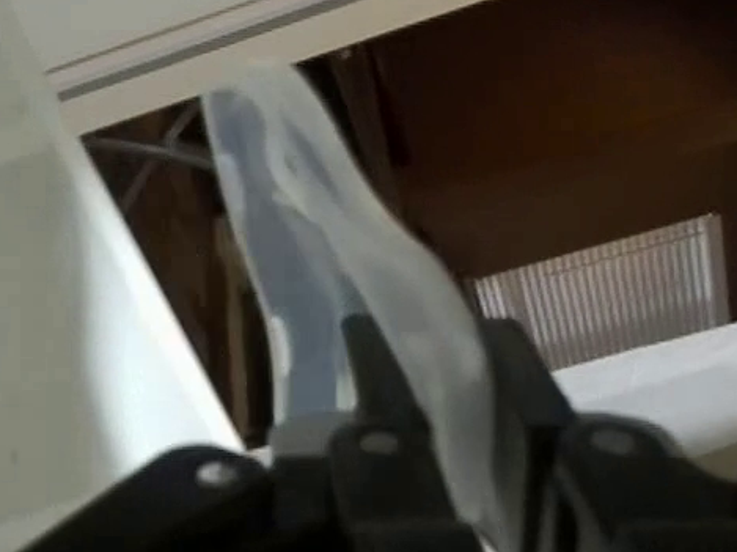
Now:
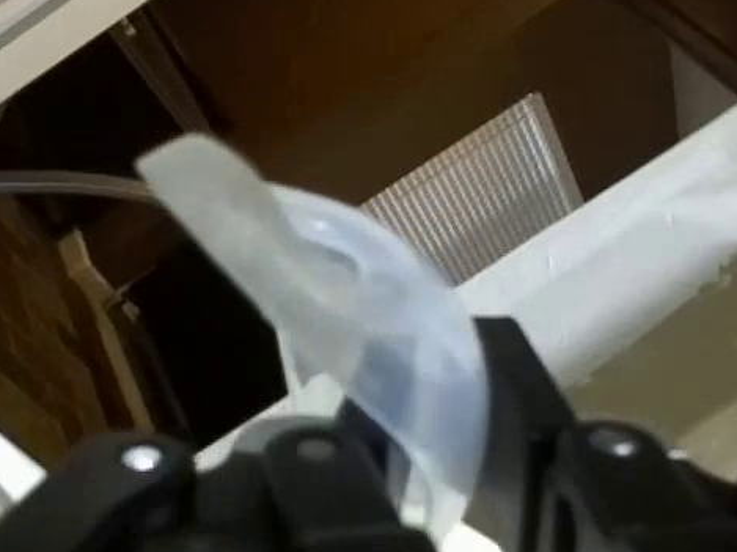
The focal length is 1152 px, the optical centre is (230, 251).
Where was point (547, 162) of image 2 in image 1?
[705, 284]
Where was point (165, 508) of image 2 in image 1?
on the gripper
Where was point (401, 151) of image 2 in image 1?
[564, 230]
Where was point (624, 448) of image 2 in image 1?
on the gripper
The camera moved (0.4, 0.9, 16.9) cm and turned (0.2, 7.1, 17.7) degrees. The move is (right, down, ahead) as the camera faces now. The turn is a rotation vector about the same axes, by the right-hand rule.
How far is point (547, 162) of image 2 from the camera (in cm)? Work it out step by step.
Match in image 1: (705, 284)
Lens distortion: small
With the camera's turn undone = (705, 284) rotated by (-0.2, -7.1, -17.7) degrees = (536, 168)
Disparity in x = 536 − 547 = -11 px
Pixels from centre = 536 − 230 = 306 px
Depth = (focal length × move right − pixels from centre × move ahead) / disparity = (1152 × 0.4 − 306 × 16.9) / (-11) = (460.8 − 5171.4) / (-11) = -4710.6 / (-11) = 428.2 cm
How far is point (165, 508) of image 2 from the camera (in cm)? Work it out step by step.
Match in image 1: it moves with the camera, so can't triangulate
Estimated depth ≈ 11.4 cm
